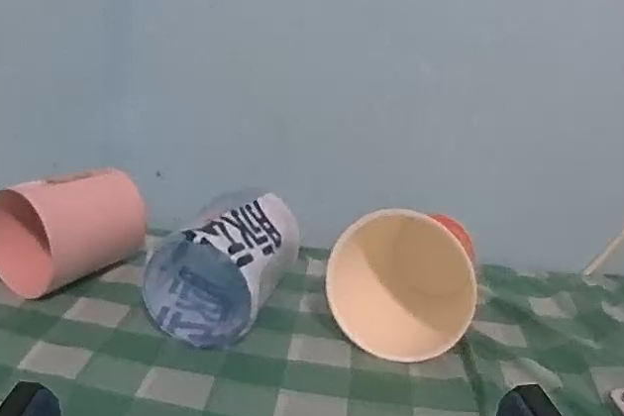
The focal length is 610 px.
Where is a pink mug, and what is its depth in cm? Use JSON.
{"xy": [49, 234], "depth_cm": 34.9}
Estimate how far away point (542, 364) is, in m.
0.348
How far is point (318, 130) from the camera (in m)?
0.479
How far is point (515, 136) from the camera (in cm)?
46.6
